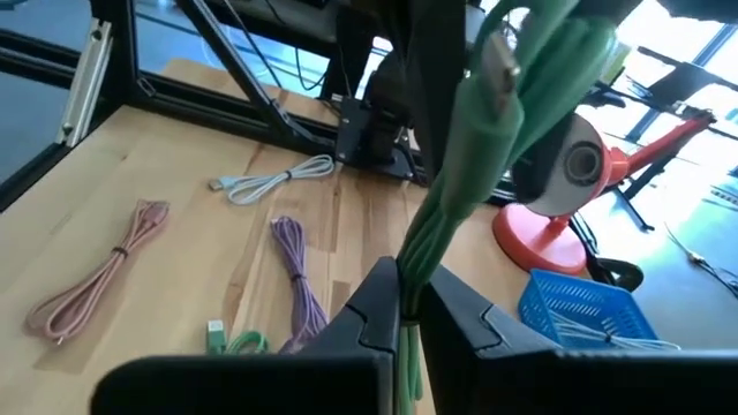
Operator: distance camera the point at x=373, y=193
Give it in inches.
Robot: 21.7 inches
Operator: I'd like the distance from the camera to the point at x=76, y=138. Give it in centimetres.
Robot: 43.2 centimetres
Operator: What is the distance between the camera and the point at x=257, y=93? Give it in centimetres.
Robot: 50.3 centimetres
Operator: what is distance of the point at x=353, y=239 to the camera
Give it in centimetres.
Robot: 47.0 centimetres
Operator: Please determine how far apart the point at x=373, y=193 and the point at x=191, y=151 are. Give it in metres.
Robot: 0.251 metres
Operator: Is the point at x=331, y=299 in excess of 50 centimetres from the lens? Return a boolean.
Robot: false
